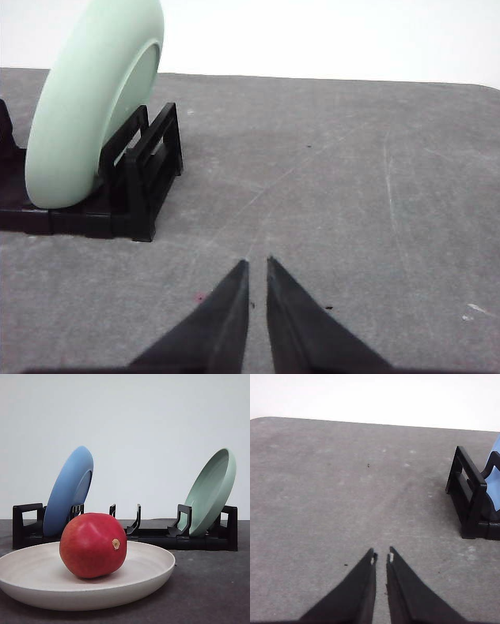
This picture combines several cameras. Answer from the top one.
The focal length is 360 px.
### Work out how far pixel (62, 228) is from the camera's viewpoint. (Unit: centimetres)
Roughly 30.7 centimetres.

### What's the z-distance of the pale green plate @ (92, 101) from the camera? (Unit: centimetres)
Roughly 22.3 centimetres.

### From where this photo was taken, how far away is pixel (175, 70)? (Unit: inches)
Roughly 27.5 inches.

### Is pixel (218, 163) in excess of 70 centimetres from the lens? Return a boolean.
False

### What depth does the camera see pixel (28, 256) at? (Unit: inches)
Roughly 11.4 inches.

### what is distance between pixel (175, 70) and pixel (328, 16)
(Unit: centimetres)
Roughly 30.2 centimetres.

